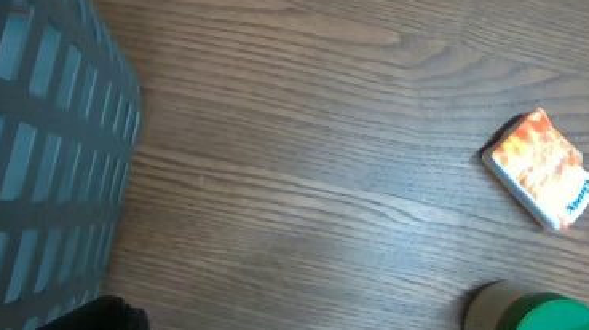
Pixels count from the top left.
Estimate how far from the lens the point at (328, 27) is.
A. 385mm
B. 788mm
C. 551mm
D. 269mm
A
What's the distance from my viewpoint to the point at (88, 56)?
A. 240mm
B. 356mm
A
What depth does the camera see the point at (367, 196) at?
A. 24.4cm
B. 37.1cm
B
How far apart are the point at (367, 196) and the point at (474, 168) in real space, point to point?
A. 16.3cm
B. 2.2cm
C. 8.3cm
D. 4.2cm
C
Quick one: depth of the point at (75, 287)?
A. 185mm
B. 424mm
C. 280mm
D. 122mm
C
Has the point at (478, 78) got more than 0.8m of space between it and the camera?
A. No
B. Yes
A
